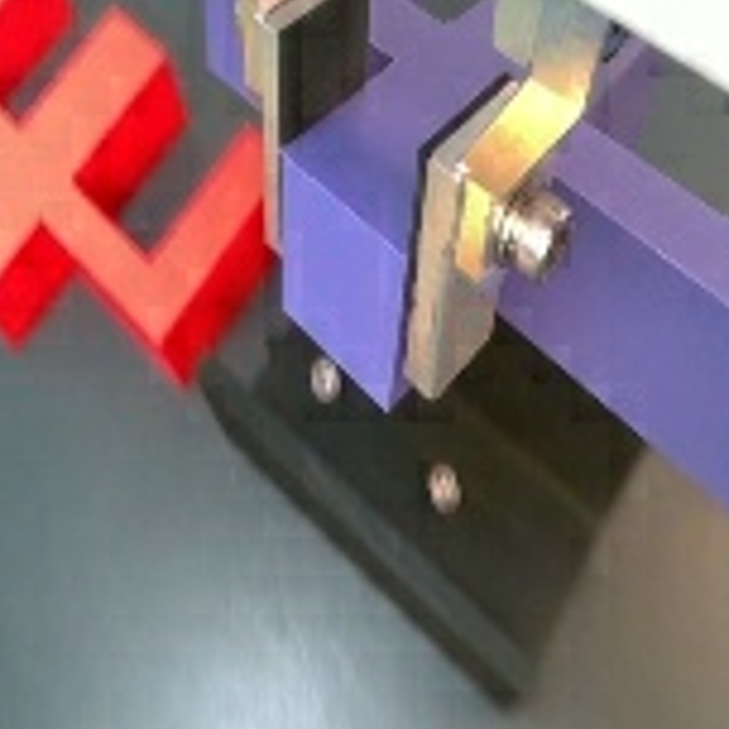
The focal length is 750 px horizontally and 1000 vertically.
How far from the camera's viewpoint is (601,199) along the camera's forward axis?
0.484ft

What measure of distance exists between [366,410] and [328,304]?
0.12 metres

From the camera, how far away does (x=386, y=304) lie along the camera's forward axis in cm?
14.0

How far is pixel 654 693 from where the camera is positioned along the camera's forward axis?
24.0 centimetres

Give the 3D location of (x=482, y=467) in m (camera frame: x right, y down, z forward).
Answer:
(0.040, 0.027, 0.260)

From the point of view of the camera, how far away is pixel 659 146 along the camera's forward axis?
11.84 inches

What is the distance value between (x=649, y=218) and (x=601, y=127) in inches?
1.69

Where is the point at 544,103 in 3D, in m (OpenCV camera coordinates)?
(0.028, -0.030, 0.120)

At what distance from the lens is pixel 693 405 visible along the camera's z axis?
0.15 meters

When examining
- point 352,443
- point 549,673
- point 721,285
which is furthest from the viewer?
point 352,443

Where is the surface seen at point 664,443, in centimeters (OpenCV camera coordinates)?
(6.1, 1.2, 15.5)

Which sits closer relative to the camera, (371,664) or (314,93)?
(314,93)

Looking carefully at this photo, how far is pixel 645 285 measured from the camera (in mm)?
145

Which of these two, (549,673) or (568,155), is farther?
(549,673)

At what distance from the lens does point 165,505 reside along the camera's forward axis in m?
0.27

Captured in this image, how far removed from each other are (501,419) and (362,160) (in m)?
0.13

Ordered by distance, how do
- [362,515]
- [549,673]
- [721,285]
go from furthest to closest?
[549,673]
[362,515]
[721,285]

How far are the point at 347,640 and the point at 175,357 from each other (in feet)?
0.32

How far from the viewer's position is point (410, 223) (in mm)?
138

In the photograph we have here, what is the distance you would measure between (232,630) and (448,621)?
85mm

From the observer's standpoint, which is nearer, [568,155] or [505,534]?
[568,155]

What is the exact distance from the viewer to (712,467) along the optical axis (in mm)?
149

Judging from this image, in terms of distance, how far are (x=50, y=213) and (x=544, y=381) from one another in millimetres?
181
